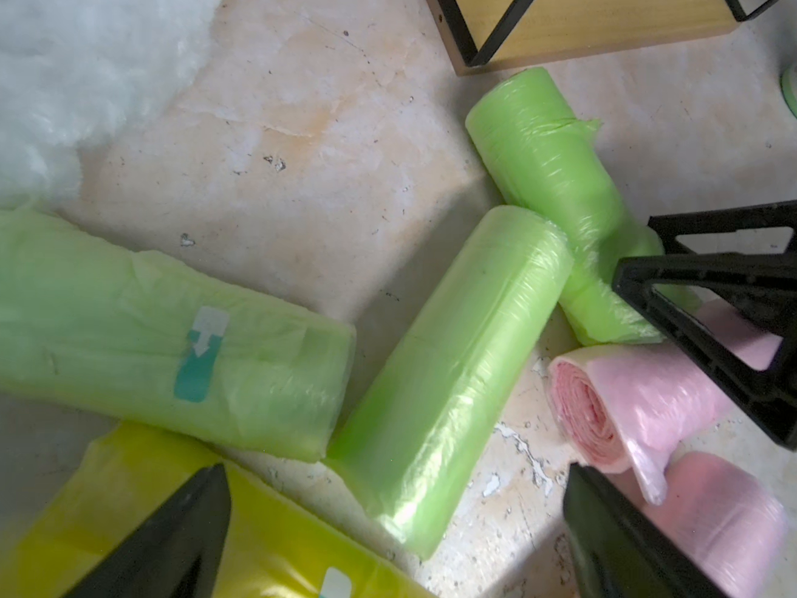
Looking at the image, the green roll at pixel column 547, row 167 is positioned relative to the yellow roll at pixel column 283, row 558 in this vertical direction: up.
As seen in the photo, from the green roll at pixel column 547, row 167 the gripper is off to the left.
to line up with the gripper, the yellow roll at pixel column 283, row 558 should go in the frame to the right.
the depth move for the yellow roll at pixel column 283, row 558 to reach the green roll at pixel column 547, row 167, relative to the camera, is farther
